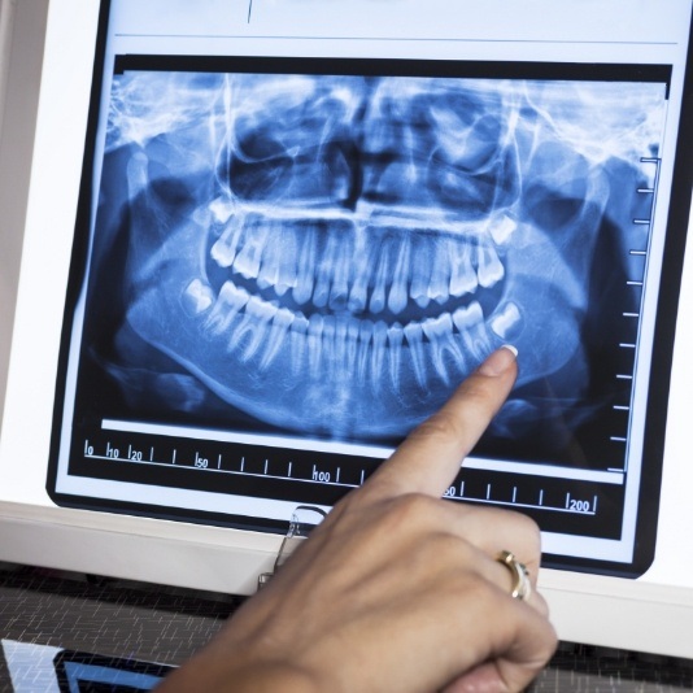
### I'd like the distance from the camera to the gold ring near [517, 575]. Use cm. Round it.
About 54cm.

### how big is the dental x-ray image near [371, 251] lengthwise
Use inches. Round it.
About 10in.

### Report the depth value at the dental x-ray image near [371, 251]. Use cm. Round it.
About 74cm.

